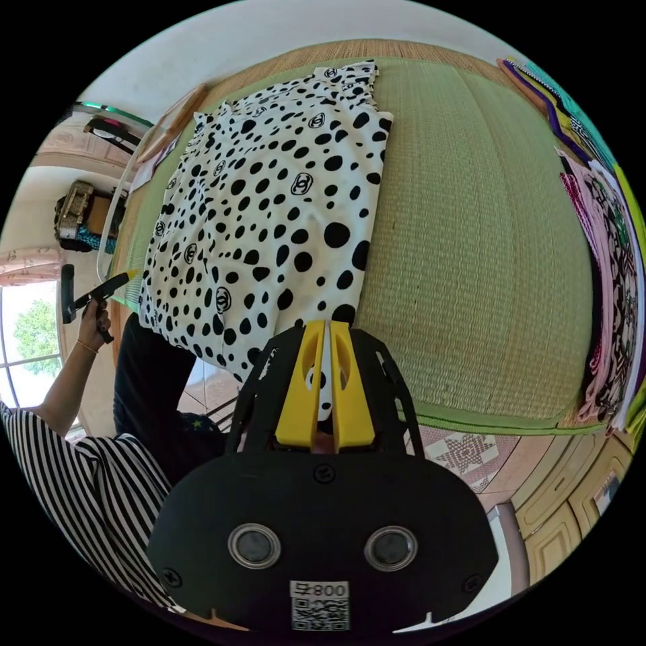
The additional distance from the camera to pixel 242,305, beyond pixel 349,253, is 40 millimetres.
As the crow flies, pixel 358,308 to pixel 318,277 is 51 millimetres.
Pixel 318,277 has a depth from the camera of 184 millimetres.
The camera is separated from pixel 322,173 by 176 millimetres.
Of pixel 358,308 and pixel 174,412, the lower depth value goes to pixel 358,308.
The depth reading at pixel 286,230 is 190 millimetres.
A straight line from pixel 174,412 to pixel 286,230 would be 434 millimetres long.
